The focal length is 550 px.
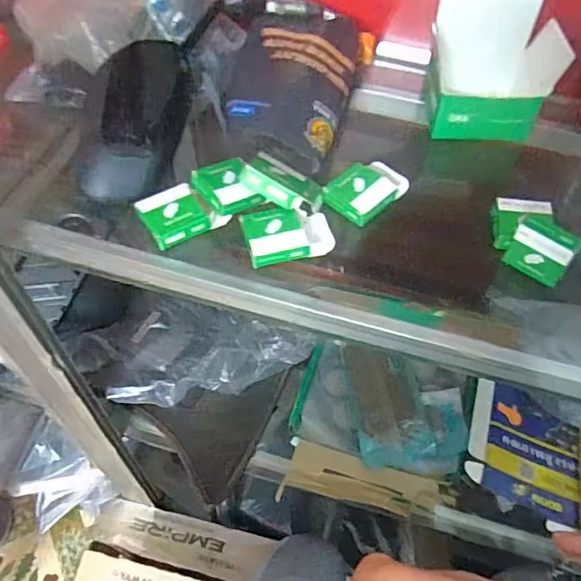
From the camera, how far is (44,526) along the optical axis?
0.957 m

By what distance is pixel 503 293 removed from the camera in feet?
2.399

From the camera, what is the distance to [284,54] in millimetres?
518

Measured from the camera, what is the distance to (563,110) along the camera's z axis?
0.613m

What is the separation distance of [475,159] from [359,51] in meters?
0.219

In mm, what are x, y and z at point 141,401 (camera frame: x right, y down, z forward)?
(-182, 138, 664)

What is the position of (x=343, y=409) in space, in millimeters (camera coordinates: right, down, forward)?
(72, 164, 732)

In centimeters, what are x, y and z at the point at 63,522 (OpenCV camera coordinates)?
(-44.0, 45.3, 103.9)

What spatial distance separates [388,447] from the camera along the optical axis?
68.8cm

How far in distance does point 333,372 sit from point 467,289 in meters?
0.223

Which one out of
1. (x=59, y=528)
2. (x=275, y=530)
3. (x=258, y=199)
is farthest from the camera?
(x=59, y=528)

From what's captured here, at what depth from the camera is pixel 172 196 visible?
45.8 cm

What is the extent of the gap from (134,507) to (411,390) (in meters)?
0.512

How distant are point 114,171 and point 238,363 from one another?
1.115ft

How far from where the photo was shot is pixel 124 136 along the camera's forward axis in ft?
1.571

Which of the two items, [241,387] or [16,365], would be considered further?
[241,387]

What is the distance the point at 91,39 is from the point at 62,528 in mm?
897

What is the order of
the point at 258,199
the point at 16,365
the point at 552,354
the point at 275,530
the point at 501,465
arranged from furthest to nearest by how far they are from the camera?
1. the point at 275,530
2. the point at 552,354
3. the point at 501,465
4. the point at 16,365
5. the point at 258,199

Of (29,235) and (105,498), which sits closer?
(29,235)

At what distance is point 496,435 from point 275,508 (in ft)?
1.389

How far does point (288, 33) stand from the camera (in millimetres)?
536

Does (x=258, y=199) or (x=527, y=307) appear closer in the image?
(x=258, y=199)

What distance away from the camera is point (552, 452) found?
0.665m
